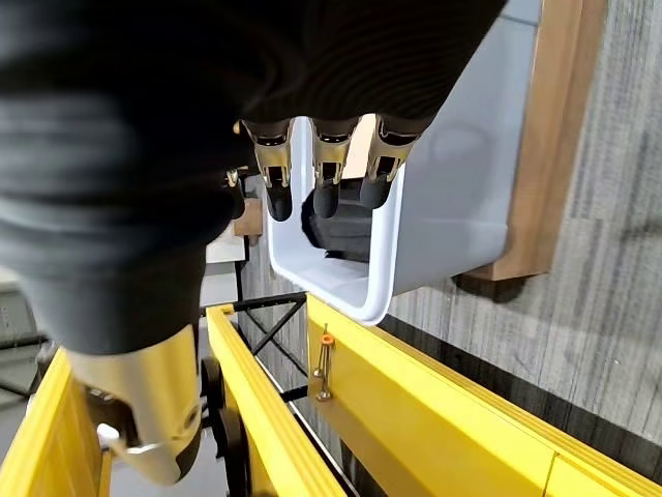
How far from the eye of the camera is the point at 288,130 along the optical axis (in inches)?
4.92

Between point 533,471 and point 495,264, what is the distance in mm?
323

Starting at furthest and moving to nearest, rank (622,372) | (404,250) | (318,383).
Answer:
(318,383)
(622,372)
(404,250)

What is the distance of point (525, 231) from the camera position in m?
0.56

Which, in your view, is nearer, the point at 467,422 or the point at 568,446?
the point at 568,446

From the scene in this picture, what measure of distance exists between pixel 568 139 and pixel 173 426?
0.68 metres

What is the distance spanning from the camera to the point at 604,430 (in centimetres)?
56.1

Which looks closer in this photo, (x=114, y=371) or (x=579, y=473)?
(x=114, y=371)

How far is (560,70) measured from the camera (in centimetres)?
47.7

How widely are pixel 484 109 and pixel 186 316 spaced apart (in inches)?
19.37

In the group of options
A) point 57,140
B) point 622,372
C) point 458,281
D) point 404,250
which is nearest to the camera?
point 57,140

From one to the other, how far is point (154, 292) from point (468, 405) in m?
0.67

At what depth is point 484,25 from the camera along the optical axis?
6.6 centimetres

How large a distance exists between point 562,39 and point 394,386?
71.0 centimetres

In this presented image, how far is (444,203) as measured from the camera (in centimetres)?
44.1

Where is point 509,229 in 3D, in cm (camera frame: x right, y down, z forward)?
(31.9, -5.8, 54.2)

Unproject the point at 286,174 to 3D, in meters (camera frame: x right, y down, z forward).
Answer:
(-0.014, -0.042, 0.153)

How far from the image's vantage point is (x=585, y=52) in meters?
0.49

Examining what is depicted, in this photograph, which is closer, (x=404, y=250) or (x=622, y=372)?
(x=404, y=250)

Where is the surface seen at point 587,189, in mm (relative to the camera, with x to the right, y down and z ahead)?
(453, -124, 546)

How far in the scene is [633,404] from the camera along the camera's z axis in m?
0.52

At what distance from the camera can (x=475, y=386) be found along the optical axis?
2.053 feet

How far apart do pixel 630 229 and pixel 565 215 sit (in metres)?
0.09
